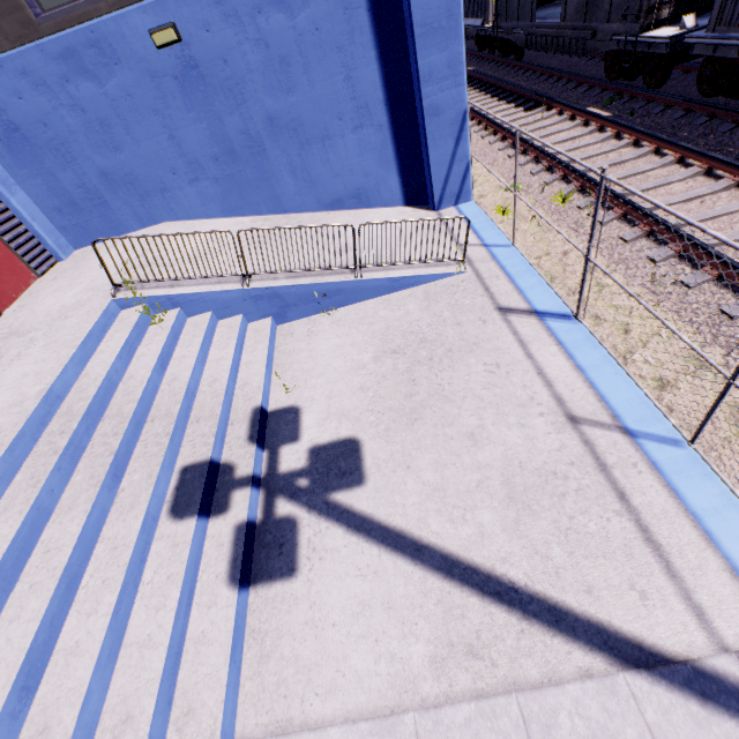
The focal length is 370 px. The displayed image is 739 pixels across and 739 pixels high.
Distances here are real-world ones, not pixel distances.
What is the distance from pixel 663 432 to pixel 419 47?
309 inches

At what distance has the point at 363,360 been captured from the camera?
613 cm

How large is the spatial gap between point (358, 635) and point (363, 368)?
356 cm

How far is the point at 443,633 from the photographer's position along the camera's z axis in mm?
3346

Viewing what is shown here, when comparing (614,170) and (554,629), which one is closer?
(554,629)

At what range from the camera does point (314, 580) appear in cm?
393

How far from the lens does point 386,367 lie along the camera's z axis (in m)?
5.89

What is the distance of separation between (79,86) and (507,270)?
9099 mm

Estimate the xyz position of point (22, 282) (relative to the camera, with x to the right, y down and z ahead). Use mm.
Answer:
(-7615, -1913, 8109)

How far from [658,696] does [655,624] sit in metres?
0.52

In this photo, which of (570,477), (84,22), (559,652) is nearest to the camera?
(559,652)

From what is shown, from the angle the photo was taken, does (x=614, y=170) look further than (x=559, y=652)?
Yes

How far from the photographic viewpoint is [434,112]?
25.8 feet

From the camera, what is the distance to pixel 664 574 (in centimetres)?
325

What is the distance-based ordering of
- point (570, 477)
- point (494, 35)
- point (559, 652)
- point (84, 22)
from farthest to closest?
1. point (494, 35)
2. point (84, 22)
3. point (570, 477)
4. point (559, 652)

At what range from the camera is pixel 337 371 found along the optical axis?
6109 mm

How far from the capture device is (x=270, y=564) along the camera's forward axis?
417cm

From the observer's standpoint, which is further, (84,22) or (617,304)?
(84,22)

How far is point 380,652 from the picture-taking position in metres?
3.36

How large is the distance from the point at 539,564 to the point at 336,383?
3.60 metres

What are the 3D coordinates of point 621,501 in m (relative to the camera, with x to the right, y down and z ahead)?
(2.55, 1.34, 3.73)

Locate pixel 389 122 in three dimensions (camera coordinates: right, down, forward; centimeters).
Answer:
(45, -555, 831)

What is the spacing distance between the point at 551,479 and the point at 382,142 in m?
8.06
